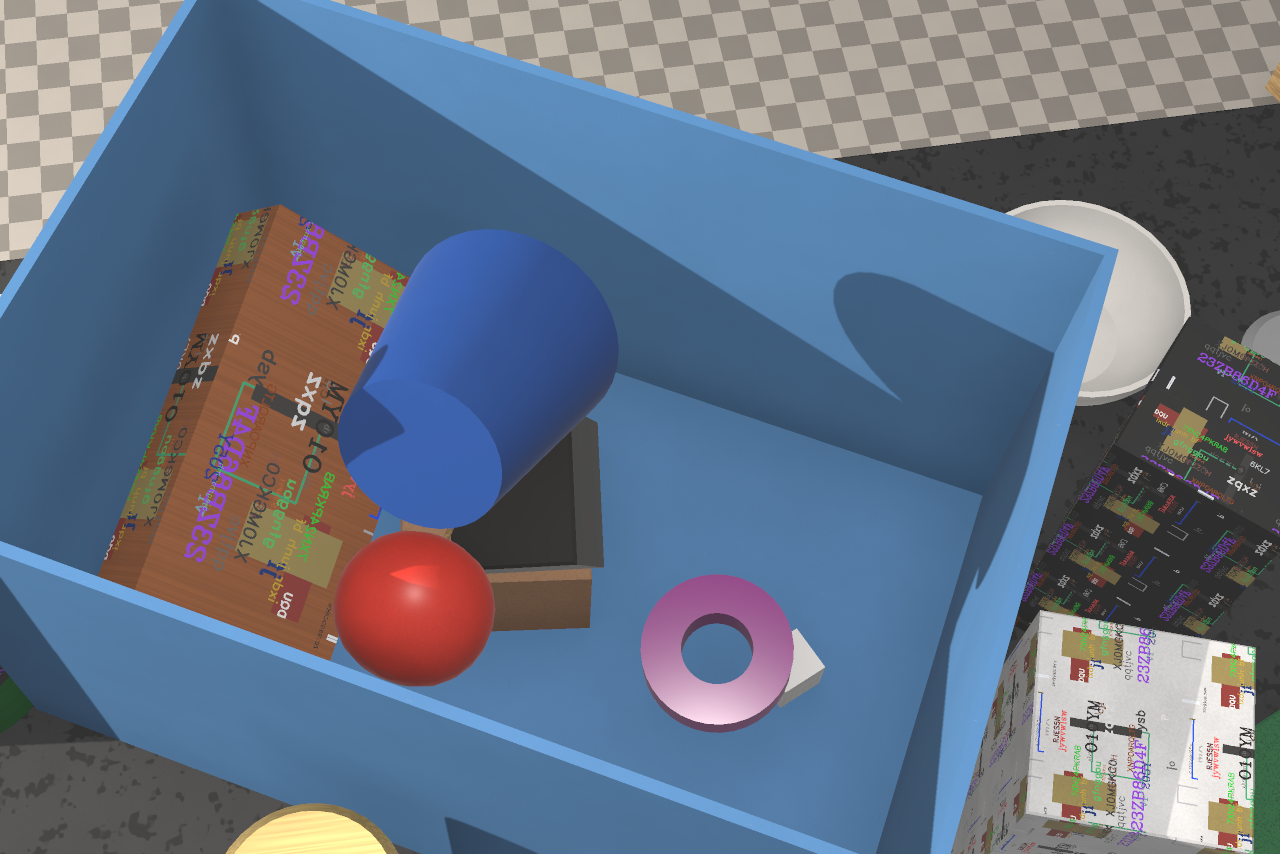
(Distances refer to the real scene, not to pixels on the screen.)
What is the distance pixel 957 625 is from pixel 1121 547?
0.079 meters

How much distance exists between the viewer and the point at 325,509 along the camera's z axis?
764mm

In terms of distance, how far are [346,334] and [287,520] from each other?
0.085m

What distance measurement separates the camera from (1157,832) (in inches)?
23.66

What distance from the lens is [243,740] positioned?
712mm

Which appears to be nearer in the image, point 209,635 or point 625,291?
point 209,635

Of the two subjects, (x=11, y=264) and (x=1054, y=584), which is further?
(x=11, y=264)

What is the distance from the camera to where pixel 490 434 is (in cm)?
60.9

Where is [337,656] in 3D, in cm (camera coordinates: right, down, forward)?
(-13.9, 10.5, 81.7)

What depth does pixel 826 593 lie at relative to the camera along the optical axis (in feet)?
2.760

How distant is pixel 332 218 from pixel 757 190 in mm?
241

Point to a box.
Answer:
(261, 438)

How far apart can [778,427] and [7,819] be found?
0.399 m

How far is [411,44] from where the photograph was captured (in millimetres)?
714

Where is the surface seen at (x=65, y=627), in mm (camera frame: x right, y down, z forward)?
(-212, 74, 655)

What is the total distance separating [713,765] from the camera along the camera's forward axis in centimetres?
80.1

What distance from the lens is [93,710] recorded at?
0.763m

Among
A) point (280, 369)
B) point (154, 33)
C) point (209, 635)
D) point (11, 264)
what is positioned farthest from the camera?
point (154, 33)
